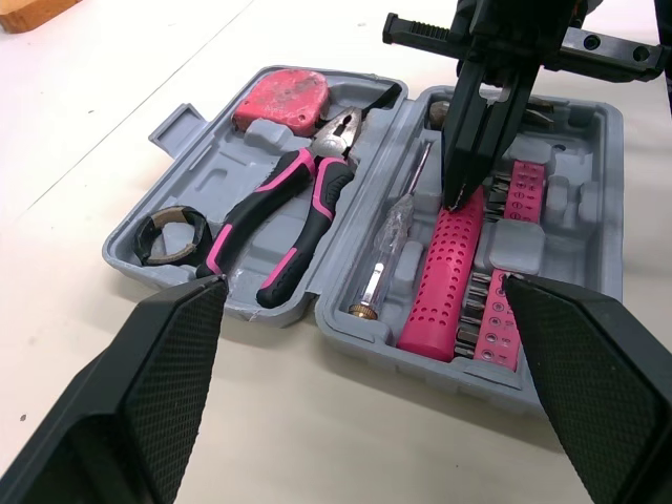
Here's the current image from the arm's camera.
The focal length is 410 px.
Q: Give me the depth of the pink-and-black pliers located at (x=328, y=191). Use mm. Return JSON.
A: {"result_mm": 225}
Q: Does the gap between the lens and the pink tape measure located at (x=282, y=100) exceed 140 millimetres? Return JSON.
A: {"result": true}
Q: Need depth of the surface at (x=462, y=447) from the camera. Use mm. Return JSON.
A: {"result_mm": 152}
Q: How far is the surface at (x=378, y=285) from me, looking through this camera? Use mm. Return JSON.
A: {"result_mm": 186}
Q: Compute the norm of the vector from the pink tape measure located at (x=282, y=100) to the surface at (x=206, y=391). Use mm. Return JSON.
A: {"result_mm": 224}
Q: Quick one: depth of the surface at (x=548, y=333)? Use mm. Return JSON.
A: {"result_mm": 82}
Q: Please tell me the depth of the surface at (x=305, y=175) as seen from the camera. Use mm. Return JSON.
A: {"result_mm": 240}
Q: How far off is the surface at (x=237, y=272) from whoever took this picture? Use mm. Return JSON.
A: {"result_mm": 214}
